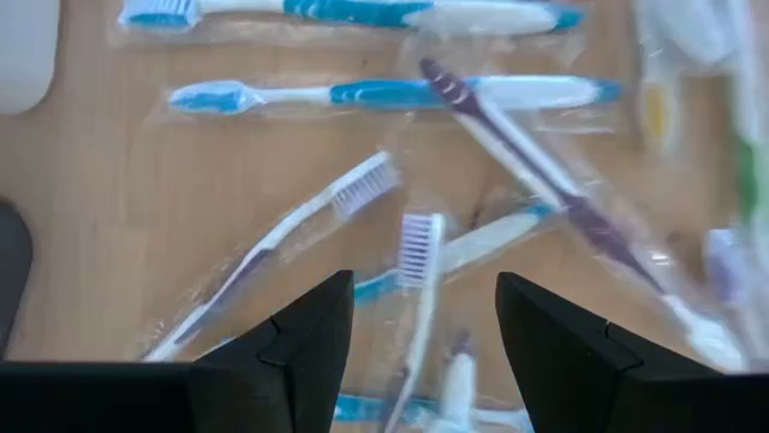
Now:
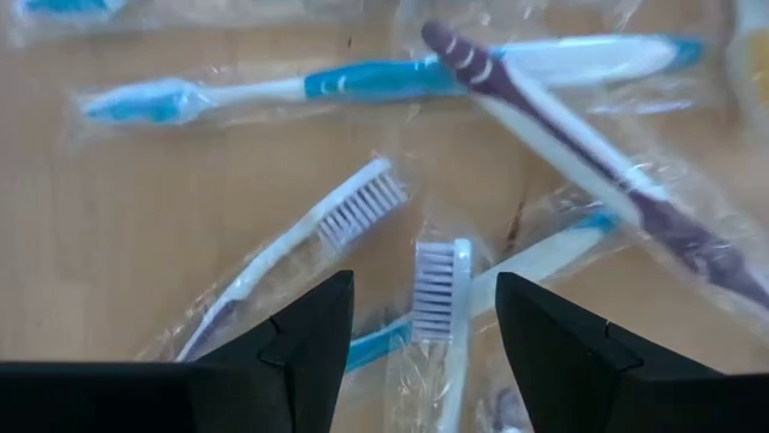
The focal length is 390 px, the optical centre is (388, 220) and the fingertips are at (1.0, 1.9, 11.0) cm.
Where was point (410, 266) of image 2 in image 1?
[398, 230]
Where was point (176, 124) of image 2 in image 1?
[235, 115]
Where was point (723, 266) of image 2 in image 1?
[617, 246]
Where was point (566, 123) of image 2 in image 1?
[516, 138]
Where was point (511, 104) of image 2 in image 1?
[478, 121]
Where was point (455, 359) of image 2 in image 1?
[427, 300]
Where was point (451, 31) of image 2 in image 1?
[440, 66]
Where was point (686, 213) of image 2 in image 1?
[595, 207]
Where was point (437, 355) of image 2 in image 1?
[414, 295]
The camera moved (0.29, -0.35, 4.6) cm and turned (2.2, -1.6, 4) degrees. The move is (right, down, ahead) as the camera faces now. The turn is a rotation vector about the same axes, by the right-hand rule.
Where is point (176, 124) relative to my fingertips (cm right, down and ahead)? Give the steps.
Match in image 1: (235, 115)
Lens distortion: small
Corrected for the turn = (235, 115) rotated by (-2.2, 1.6, -4) degrees = (242, 142)
Disparity in x = 242 − 176 = 66 px
Pixels from centre = 242 − 388 = -146 px
Depth = (focal length × move right − pixels from centre × move ahead) ÷ disparity = (390 × 0.29 − (-146) × 4.6) ÷ 66 = (113.1 − (-671.6)) ÷ 66 = 784.7 ÷ 66 = 11.9 cm
Right of the camera = (x − centre x) × depth ÷ focal length = (176 − 388) × 11.9 ÷ 390 = -6.5 cm
Down from the camera = (y − centre y) × depth ÷ focal length = (124 − 220) × 11.9 ÷ 390 = -2.9 cm
Offset = (right, down, depth) − fingertips = (-6.5, -2.9, 11.9) − (1.0, 1.9, 11.0) = (-7.5, -4.8, 0.9) cm
Is that point where the fingertips would close? no
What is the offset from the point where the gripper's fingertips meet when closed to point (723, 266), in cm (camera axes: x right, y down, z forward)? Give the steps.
Match in image 1: (617, 246)
Lens distortion: small
Corrected for the turn = (617, 246) rotated by (-2.2, 1.6, -4) degrees = (634, 245)
Disparity in x = 634 − 723 = -89 px
Pixels from centre = 634 − 388 = 246 px
Depth = (focal length × move right − pixels from centre × move ahead) ÷ disparity = (390 × 0.29 − 246 × 4.6) ÷ (-89) = (113.1 − 1131.6) ÷ (-89) = -1018.5 ÷ (-89) = 11.4 cm
Right of the camera = (x − centre x) × depth ÷ focal length = (723 − 388) × 11.4 ÷ 390 = 9.8 cm
Down from the camera = (y − centre y) × depth ÷ focal length = (266 − 220) × 11.4 ÷ 390 = 1.3 cm
Offset = (right, down, depth) − fingertips = (9.8, 1.3, 11.4) − (1.0, 1.9, 11.0) = (8.8, -0.6, 0.4) cm
Is that point where the fingertips would close? no
